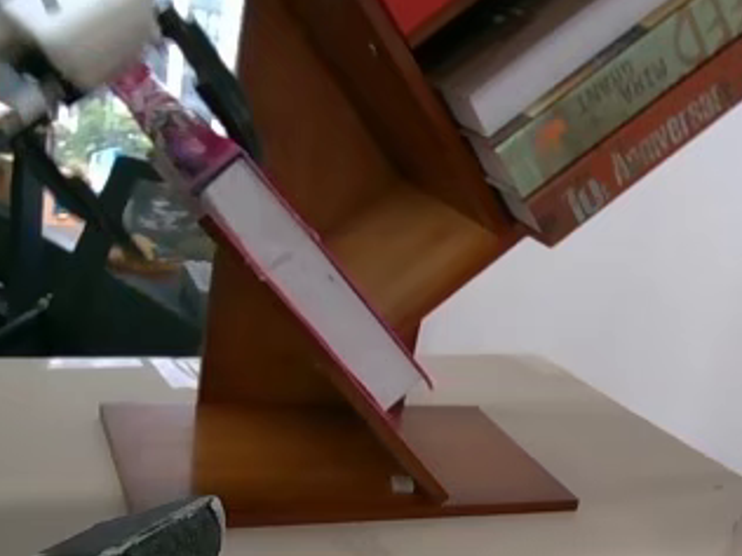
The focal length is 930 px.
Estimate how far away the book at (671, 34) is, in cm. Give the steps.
Actual size ≈ 3.6 cm
Opposite edges: (657, 15), (694, 66)
Apparent size = √((694 - 657)² + (66 - 15)²) = 63 px
Distance from the camera = focal length · actual size / apparent size = 930 · 3.6 / 63 = 53.1 cm
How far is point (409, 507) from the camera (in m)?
0.58
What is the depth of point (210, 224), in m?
0.44
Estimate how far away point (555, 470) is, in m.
0.70
